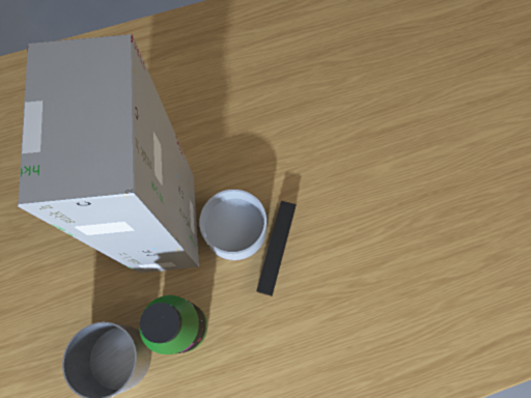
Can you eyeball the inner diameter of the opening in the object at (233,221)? 6.1 cm
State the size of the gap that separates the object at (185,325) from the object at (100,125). 3.3 cm
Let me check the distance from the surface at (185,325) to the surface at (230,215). 14.2 cm
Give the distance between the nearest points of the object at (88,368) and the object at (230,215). 10.4 cm
